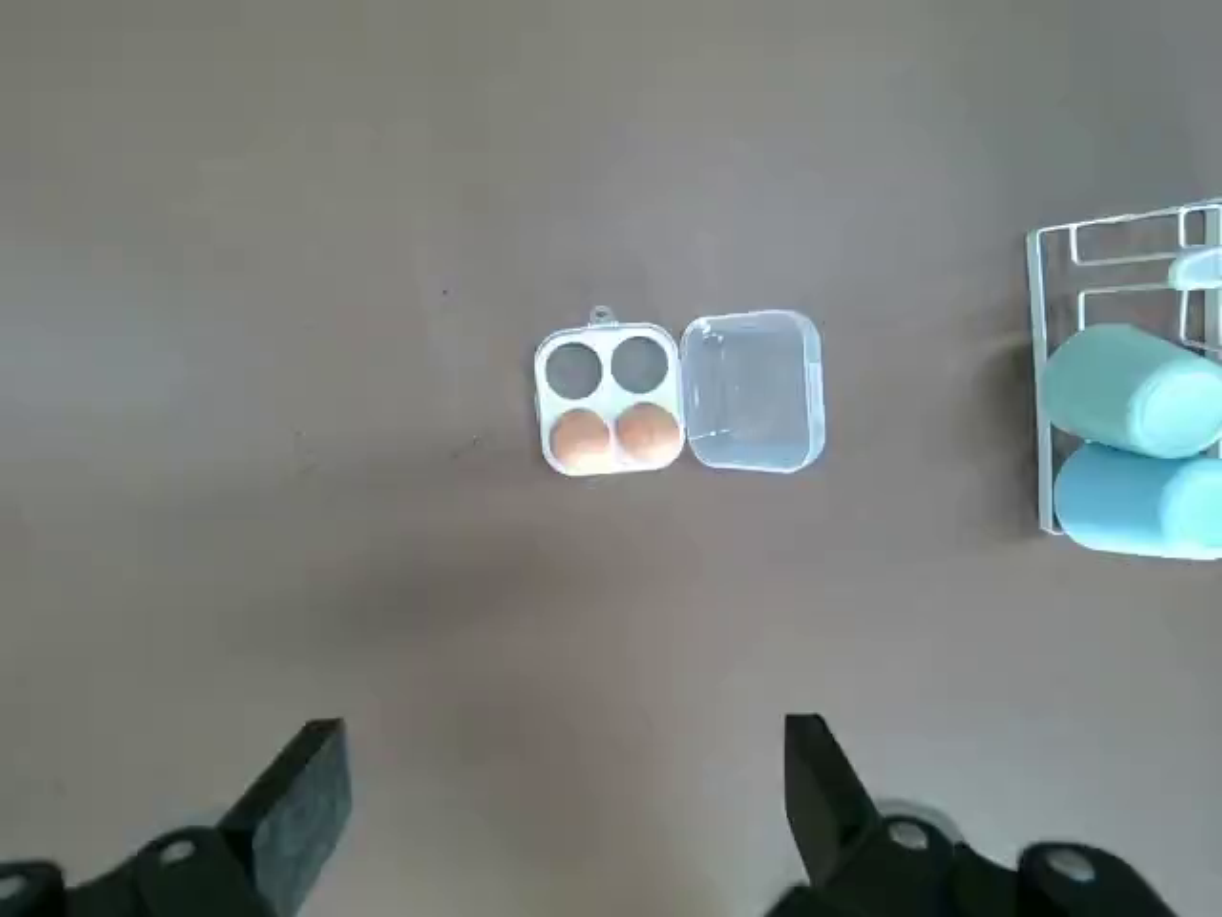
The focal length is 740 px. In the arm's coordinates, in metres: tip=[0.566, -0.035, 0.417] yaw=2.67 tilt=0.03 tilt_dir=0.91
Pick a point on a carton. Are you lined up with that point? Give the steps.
Carton: at (680, 394)
Spot straight below the gripper: (605, 464)
Offset right in the picture ~ 0.053 m
Offset up in the picture ~ 0.047 m
Picture right, in the arm's axes = (cos(yaw), sin(yaw)) = (cos(2.67), sin(2.67)) = (-0.891, 0.454)
Picture up, in the arm's axes = (-sin(yaw), cos(yaw)) = (-0.454, -0.891)
Move = offset right * picture right + offset up * picture up = 0.053 * (-0.891, 0.454) + 0.047 * (-0.454, -0.891) = (-0.069, -0.018) m
New position = tip + move = (0.566, -0.035) + (-0.069, -0.018) = (0.497, -0.053) m
Length of the move = sqrt((-0.069)**2 + (-0.018)**2) = 0.071 m
Lined up (within 0.02 m)? 0.071 >= 0.02, so no
